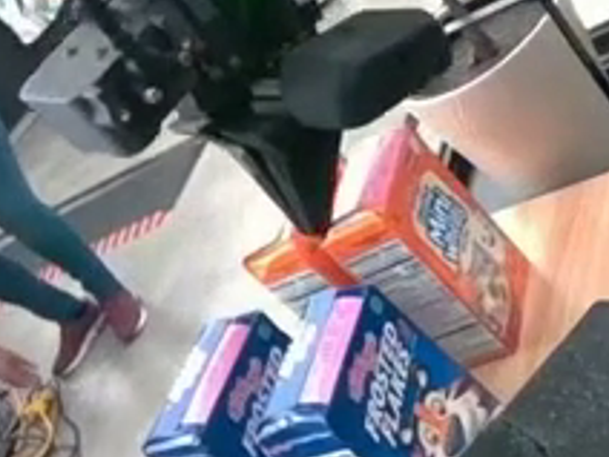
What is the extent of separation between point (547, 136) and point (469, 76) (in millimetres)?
69

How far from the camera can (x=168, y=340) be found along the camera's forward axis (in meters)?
3.016

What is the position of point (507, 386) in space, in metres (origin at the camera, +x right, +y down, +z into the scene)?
(0.109, 0.086, 0.497)

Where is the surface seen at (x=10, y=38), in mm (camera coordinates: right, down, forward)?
(-1622, -1098, 5883)

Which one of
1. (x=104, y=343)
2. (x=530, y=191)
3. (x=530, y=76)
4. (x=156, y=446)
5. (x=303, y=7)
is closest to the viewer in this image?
(x=303, y=7)

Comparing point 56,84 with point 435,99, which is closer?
point 56,84

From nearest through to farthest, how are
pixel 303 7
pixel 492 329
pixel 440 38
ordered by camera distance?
pixel 440 38 → pixel 303 7 → pixel 492 329

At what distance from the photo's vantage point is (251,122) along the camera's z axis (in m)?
0.397

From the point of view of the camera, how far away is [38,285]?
10.716 ft

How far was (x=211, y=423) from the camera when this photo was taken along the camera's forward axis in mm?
443

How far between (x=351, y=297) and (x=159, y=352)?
8.604 feet

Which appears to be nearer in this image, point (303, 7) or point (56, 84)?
point (56, 84)

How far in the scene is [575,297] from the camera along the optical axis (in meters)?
0.504

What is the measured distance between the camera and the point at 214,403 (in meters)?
0.449

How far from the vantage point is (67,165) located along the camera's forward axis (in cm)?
501.0

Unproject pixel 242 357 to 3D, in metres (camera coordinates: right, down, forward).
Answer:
(-0.026, 0.061, 0.466)

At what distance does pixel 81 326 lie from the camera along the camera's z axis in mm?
3371

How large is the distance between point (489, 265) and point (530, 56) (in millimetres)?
128

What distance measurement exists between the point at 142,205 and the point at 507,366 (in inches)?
138.86

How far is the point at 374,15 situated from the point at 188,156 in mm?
3670

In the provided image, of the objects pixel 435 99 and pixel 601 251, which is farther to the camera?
pixel 435 99

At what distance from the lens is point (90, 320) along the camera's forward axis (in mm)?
3375

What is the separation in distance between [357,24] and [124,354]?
2.877 m
